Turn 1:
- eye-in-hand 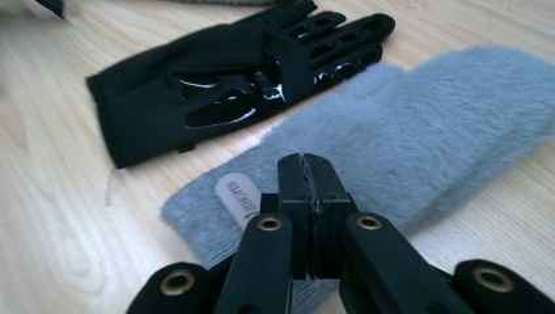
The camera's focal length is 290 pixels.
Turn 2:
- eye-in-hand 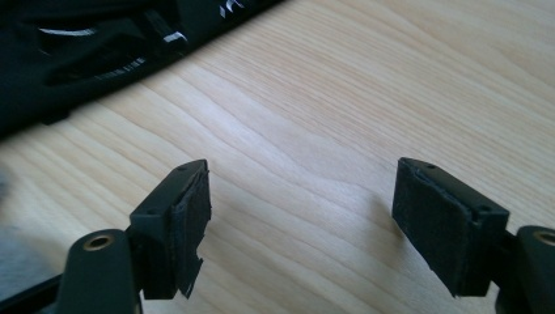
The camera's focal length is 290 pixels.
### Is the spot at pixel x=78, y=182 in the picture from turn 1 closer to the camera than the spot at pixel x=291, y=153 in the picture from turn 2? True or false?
False

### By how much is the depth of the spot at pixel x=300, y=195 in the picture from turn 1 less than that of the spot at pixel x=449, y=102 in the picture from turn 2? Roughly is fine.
54 mm

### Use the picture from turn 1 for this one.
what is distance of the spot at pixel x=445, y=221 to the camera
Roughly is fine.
153 mm

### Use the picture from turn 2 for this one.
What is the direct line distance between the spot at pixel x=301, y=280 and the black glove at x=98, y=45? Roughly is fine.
144 mm

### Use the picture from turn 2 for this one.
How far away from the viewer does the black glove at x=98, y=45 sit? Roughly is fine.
140 mm

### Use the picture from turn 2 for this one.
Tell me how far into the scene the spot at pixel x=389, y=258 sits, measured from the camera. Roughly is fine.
102 mm

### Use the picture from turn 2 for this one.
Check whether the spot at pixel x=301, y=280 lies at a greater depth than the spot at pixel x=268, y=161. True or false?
False

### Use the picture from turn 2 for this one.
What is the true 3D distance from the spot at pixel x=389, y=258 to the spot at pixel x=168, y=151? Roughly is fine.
98 mm

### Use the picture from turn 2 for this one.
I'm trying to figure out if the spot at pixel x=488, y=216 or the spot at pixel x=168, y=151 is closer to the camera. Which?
The spot at pixel x=488, y=216

